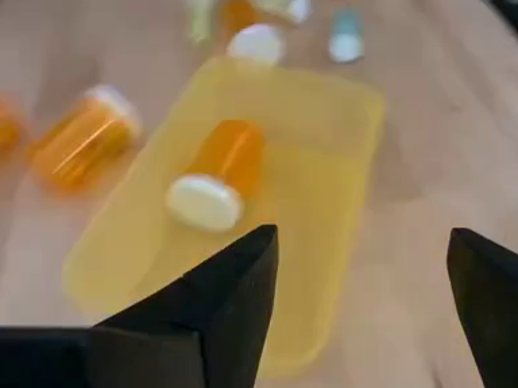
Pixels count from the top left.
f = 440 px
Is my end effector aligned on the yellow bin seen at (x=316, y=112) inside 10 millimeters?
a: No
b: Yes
a
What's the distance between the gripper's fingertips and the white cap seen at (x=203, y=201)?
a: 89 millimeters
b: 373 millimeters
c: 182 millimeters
c
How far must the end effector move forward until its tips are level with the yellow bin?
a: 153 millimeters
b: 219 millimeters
b
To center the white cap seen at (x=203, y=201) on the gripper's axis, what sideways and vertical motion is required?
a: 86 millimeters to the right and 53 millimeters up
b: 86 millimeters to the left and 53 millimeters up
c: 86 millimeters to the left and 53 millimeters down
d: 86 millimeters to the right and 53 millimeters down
c
